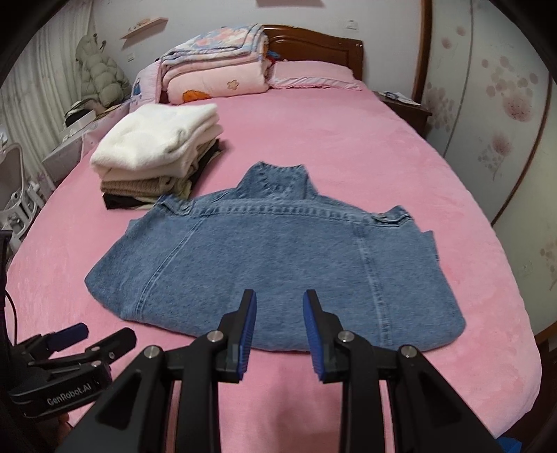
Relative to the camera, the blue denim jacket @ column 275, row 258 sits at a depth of 29 cm.
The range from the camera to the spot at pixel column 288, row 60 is 122 cm.
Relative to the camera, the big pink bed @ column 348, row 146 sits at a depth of 56 cm.
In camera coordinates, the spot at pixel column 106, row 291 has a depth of 26 cm.
